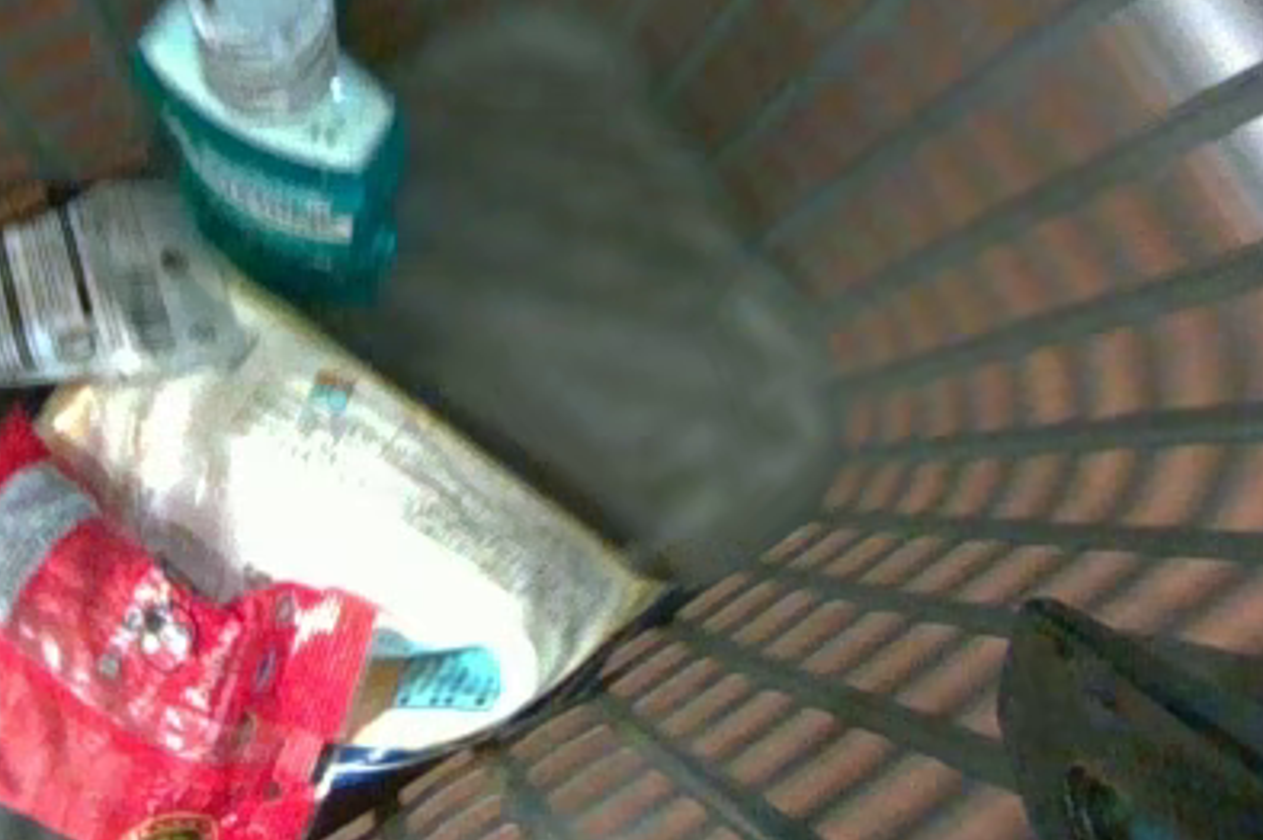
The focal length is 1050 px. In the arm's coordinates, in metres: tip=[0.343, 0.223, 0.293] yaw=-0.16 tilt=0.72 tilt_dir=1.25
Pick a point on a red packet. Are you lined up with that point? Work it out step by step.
Red packet: at (168, 694)
Spot straight below the gripper: (396, 591)
Offset right in the picture ≈ -0.060 m
Offset up in the picture ≈ -0.025 m
Picture right, in the arm's axes = (cos(yaw), sin(yaw)) = (cos(-0.16), sin(-0.16)) = (0.987, -0.159)
Picture up, in the arm's axes = (-sin(yaw), cos(yaw)) = (0.159, 0.987)
Move = offset right * picture right + offset up * picture up = -0.060 * (0.987, -0.159) + (-0.025) * (0.159, 0.987) = (-0.063, -0.015) m
Target = tip + move = (0.343, 0.223) + (-0.063, -0.015) = (0.280, 0.208) m
Length of the move = sqrt((-0.063)^2 + (-0.015)^2) = 0.065 m
Lined up (within 0.02 m)? 0.065 >= 0.02, so no
